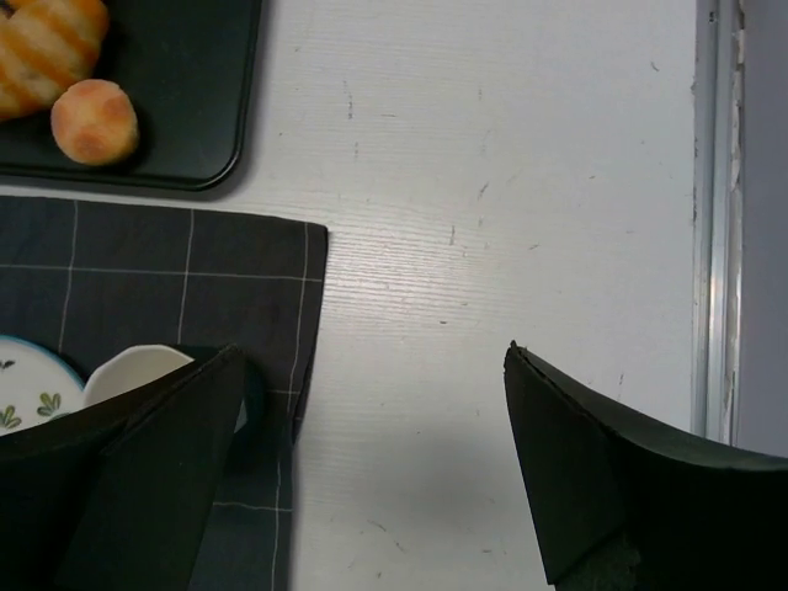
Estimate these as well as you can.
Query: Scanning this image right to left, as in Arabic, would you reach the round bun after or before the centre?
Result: After
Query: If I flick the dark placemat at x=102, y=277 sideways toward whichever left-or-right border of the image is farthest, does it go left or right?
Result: Right
